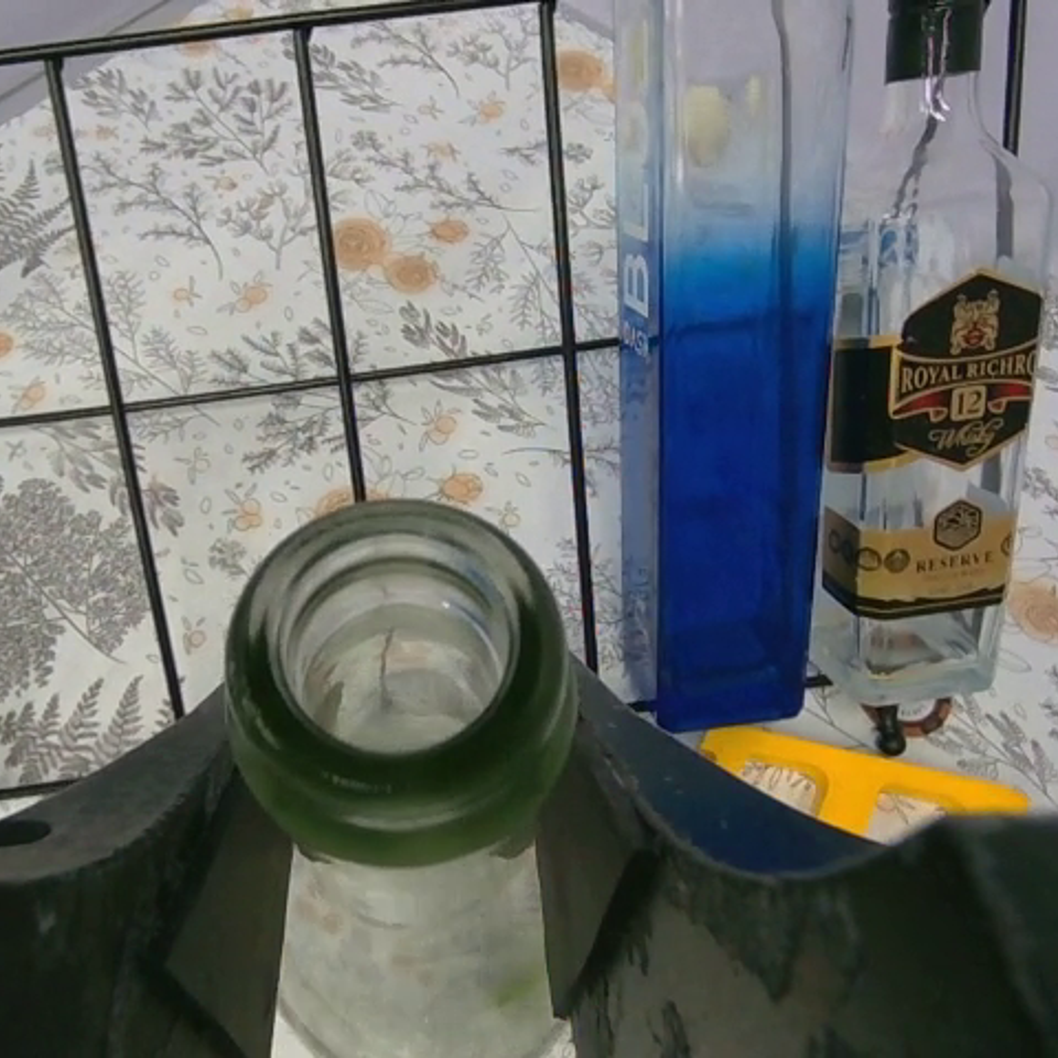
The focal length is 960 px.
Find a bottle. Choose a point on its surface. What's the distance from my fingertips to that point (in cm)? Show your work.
Where the fingertips would meet: at (413, 657), depth ≈ 14.9 cm
Bottle: at (944, 199), depth ≈ 31.4 cm
Forward = object depth - fingertip depth = 31.4 - 14.9 = 16.5 cm
Right of the fingertips ≈ 17.6 cm
Down from the fingertips ≈ -13.2 cm
Distance = √(forward² + right² + down²) = √(16.5² + 17.6² + (-13.2)²) = 27.5 cm
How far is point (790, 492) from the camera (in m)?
0.349
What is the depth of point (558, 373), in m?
0.505
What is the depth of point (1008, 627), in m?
0.431
